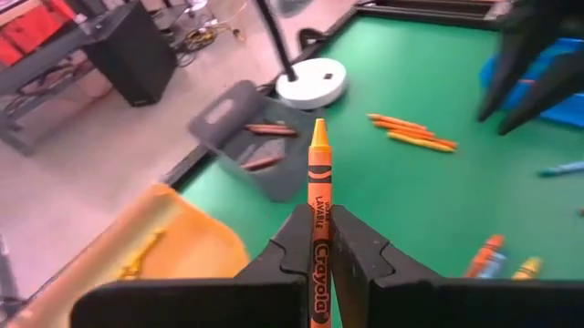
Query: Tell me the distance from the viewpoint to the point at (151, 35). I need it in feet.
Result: 8 ft.
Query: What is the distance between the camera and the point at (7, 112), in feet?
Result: 8 ft.
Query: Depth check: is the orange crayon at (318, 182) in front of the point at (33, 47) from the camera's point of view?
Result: Yes.
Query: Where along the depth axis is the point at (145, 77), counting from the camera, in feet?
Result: 7 ft.
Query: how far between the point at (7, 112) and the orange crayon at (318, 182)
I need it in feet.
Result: 11 ft.
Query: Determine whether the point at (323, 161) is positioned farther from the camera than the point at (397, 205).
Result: No.
